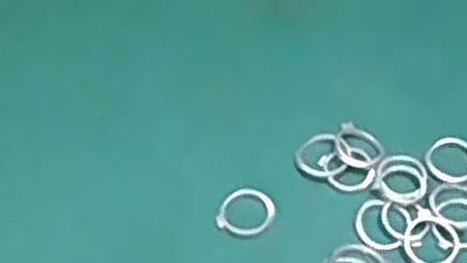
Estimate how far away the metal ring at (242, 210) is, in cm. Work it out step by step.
Opposite edges: (216, 213), (276, 213)
Physical span: about 2.3 cm
Span in pixels = 276 - 216 = 60 px
Focal length: about 880 px
Distance from the camera = focal length * physical span / span in pixels = 880 * 2.3 / 60 = 33.7 cm
